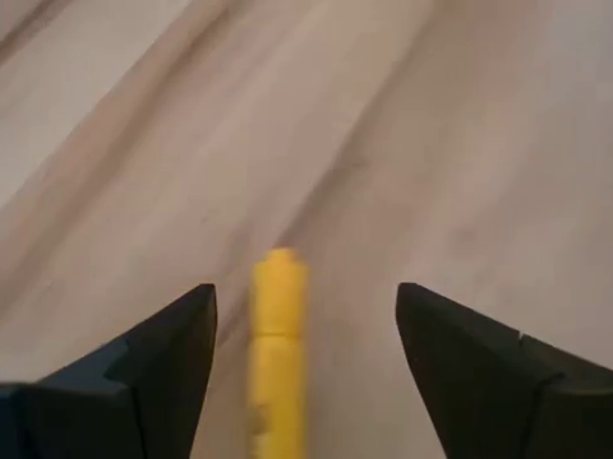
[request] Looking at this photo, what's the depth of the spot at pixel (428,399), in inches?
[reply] Roughly 3.7 inches from the viewpoint.
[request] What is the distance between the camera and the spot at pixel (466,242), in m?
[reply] Around 0.165 metres.
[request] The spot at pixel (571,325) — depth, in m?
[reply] Roughly 0.161 metres from the viewpoint.
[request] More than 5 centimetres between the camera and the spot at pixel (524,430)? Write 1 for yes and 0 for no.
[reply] 1
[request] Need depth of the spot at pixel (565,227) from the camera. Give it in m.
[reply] Roughly 0.172 metres from the viewpoint.
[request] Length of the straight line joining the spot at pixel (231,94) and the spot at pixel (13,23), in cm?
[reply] Close to 10.0 centimetres.
